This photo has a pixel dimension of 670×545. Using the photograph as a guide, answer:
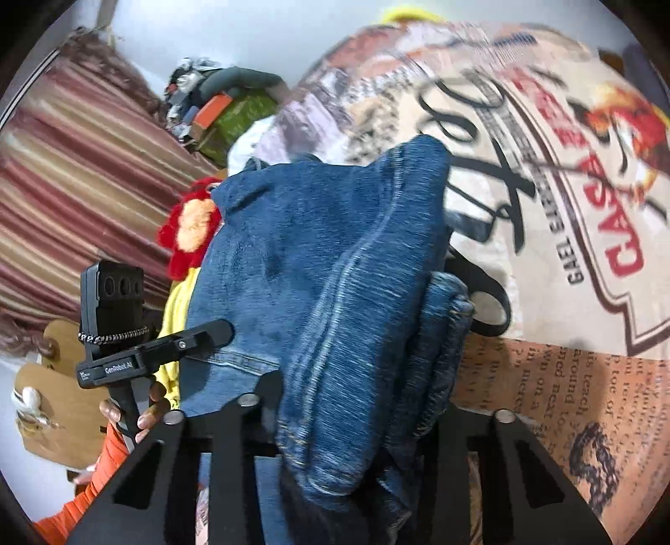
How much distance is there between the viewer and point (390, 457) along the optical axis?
68 mm

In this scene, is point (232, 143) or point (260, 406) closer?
point (260, 406)

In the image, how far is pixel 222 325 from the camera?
0.544ft

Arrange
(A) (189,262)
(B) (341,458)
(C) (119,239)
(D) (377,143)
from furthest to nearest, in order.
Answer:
(C) (119,239), (A) (189,262), (D) (377,143), (B) (341,458)

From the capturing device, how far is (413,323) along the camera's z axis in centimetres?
7.1

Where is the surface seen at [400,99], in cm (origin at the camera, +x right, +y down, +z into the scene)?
(7.0, -20.5, 23.0)

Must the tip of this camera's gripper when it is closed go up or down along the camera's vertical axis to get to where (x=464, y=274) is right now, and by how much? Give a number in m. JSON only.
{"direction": "up", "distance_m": 0.042}

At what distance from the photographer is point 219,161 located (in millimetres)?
1506

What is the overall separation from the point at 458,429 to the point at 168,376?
22.31 inches

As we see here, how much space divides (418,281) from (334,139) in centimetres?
37.9

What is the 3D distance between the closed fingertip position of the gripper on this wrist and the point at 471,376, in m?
0.084

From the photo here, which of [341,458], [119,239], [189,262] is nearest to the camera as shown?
[341,458]

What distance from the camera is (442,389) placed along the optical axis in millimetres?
71

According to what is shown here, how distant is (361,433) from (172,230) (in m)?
0.750

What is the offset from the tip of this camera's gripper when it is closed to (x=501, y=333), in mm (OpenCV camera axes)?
(99, -6, 4)

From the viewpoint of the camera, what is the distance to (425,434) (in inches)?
2.66

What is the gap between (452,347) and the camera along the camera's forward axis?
73 millimetres

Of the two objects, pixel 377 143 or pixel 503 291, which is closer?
pixel 503 291

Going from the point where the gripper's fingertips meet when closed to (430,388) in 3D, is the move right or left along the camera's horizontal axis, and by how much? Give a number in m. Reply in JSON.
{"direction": "right", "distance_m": 0.028}

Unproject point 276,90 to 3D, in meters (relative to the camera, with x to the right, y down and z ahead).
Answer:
(-0.404, -1.266, 1.316)

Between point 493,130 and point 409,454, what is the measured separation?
8.61 inches

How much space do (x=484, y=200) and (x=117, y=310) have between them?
0.298 metres

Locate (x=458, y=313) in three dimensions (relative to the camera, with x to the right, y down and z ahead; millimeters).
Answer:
(36, 9, 72)

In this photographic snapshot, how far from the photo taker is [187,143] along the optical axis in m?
1.294

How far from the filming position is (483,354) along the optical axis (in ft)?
0.448

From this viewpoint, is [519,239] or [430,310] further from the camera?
[519,239]

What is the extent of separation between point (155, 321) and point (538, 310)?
4.954ft
